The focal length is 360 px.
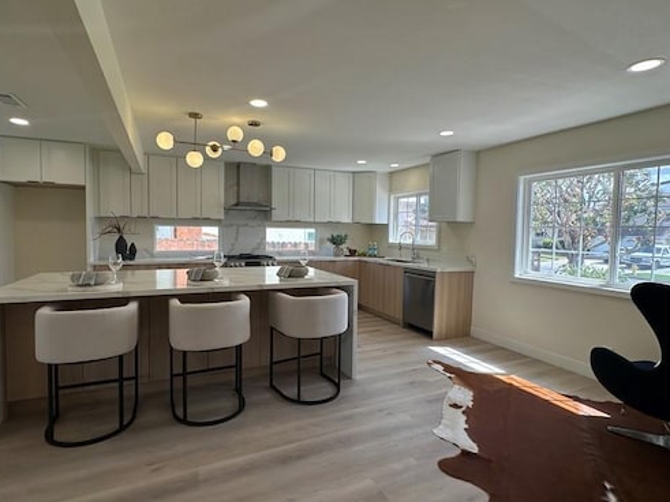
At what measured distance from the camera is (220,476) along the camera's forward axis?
6.35ft

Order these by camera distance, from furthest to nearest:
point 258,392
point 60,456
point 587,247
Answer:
point 587,247 → point 258,392 → point 60,456

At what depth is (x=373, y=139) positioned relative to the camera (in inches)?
169

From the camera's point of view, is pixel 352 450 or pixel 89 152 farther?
pixel 89 152

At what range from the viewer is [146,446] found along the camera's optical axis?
2.16m

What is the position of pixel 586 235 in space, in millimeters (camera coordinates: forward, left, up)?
(3837, -2515, 164)

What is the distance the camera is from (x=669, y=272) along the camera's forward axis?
3.26 metres

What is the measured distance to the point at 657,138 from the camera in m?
3.23

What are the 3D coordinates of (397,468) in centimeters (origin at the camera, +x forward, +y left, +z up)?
(209, -35, -122)

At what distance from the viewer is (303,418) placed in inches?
101

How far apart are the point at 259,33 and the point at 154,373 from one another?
2.60m

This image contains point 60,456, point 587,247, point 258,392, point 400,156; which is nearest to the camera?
point 60,456

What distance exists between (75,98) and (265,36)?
190 cm

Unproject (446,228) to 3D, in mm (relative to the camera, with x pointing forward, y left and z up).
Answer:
(5373, -1601, 334)

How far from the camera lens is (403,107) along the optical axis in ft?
10.3

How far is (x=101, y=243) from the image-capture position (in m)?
4.99

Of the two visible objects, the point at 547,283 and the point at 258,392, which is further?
the point at 547,283

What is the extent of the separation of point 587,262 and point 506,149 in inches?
61.5

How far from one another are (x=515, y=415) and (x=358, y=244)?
186 inches

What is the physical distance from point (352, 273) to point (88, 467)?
4.75m

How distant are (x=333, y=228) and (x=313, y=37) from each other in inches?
198

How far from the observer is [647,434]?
8.15ft
